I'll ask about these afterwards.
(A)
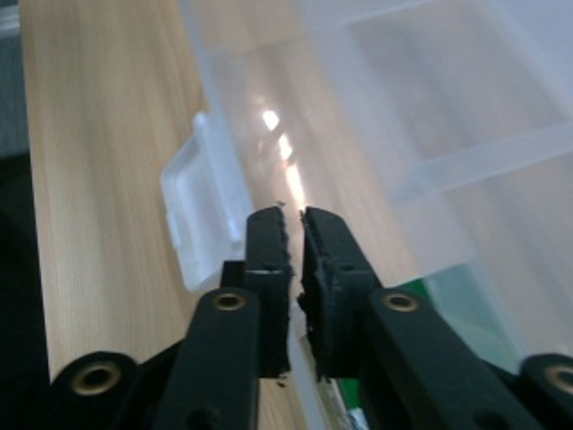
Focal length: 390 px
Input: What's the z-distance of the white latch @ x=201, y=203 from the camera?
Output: approximately 0.190 m
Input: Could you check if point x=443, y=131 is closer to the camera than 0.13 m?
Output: no
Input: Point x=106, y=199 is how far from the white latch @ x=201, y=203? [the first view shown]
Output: approximately 0.105 m
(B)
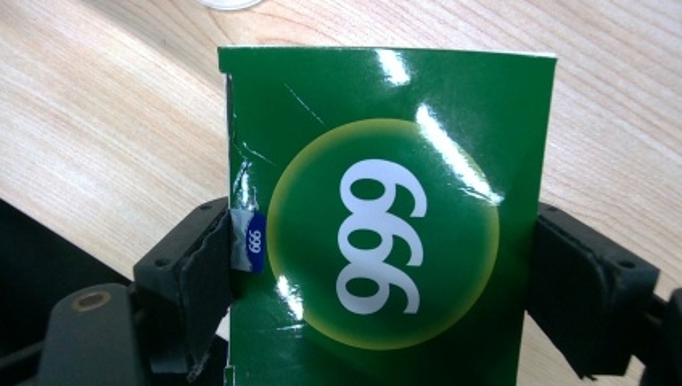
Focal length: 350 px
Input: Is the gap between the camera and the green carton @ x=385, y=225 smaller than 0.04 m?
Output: no
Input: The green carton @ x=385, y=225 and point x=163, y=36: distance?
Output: approximately 0.141 m
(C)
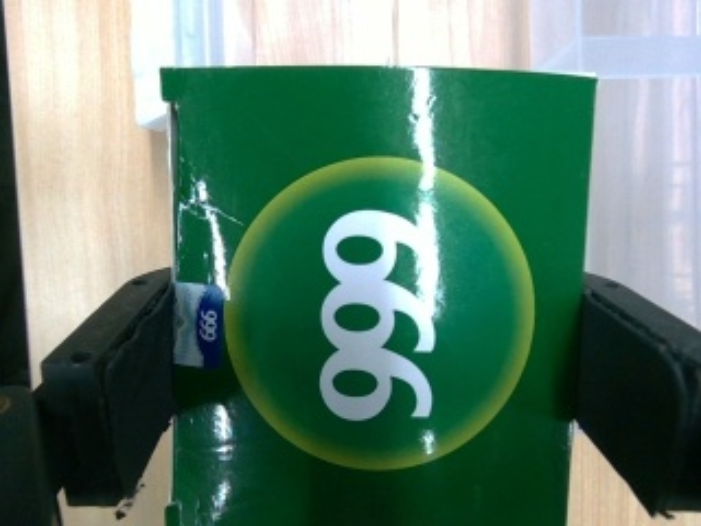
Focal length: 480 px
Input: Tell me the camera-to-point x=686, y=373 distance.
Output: approximately 0.067 m
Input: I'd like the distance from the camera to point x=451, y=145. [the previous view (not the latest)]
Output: approximately 0.080 m
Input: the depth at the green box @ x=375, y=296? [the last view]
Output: approximately 0.082 m
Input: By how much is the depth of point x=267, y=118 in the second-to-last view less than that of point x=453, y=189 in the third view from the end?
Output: 0.196 m
